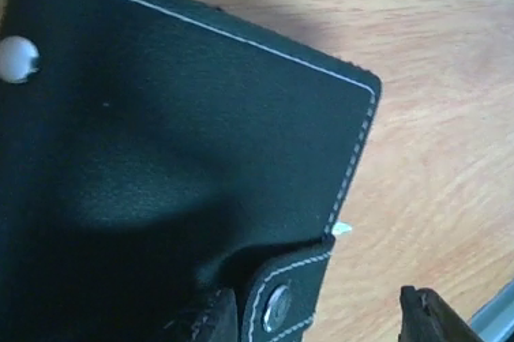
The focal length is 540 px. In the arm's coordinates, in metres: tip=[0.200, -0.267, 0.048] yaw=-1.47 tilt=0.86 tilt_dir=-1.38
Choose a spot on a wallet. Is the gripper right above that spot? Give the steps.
Wallet: at (157, 183)
Spot straight below the gripper: (261, 281)
Gap right in the image: about -0.015 m
Gap up in the image: about 0.025 m
Image right, in the arm's axes = (cos(yaw), sin(yaw)) = (cos(-1.47), sin(-1.47)) = (0.101, -0.995)
Image up, in the arm's axes = (-sin(yaw), cos(yaw)) = (0.995, 0.101)
Move = gap right * image right + gap up * image up = -0.015 * (0.101, -0.995) + 0.025 * (0.995, 0.101) = (0.023, 0.017) m
Goal = tip + move = (0.200, -0.267) + (0.023, 0.017) = (0.223, -0.250) m
Distance to move = sqrt(0.023^2 + 0.017^2) = 0.029 m
Lined up (within 0.02 m)? 0.029 >= 0.02, so no
